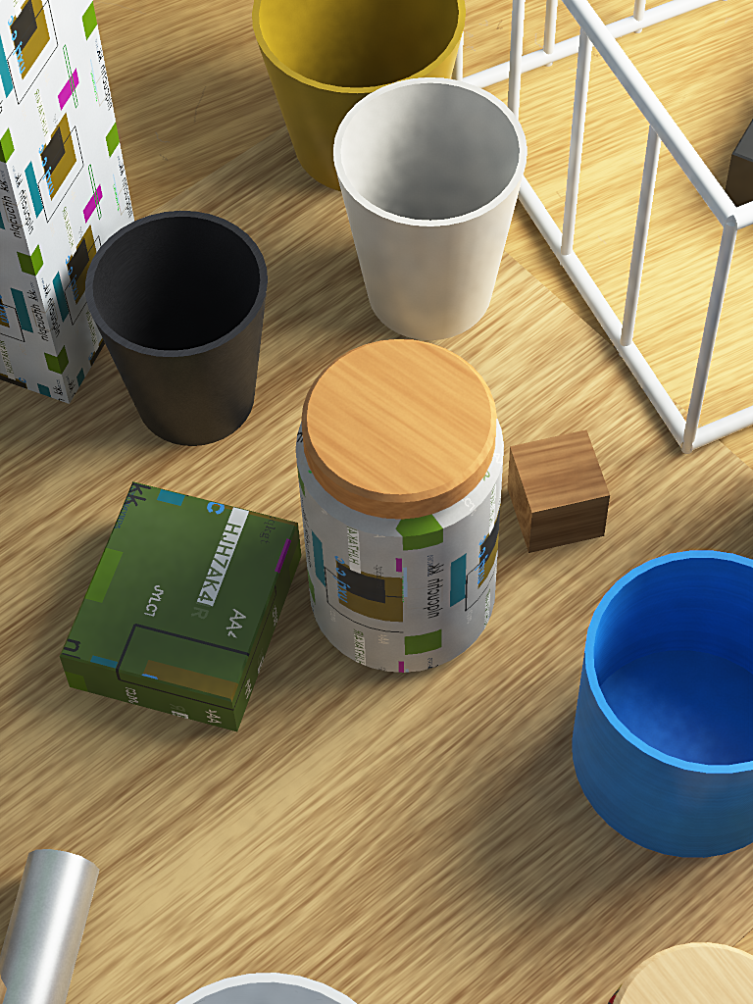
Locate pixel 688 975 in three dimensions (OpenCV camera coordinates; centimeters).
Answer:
(9.3, 14.0, 61.8)

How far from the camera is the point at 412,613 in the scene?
2.518ft

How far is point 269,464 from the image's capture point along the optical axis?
2.842 ft

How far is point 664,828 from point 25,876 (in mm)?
232

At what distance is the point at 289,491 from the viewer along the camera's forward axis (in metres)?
0.859

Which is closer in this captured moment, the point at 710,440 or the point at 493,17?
the point at 710,440

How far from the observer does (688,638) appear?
80.5cm

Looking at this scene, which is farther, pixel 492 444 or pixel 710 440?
pixel 710 440

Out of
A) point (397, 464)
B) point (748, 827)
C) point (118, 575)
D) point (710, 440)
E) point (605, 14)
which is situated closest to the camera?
point (397, 464)

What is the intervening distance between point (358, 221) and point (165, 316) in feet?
0.315

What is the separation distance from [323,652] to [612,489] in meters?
0.139

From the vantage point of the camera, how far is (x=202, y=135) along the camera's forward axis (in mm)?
961

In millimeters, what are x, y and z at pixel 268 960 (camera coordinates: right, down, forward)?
(-39, 166, 756)

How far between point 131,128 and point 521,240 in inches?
7.47

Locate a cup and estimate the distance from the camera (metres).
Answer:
(429,176), 0.891 metres

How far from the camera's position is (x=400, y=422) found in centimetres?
72.0

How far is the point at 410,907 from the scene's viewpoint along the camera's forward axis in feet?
2.511

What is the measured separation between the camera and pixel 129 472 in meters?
0.866
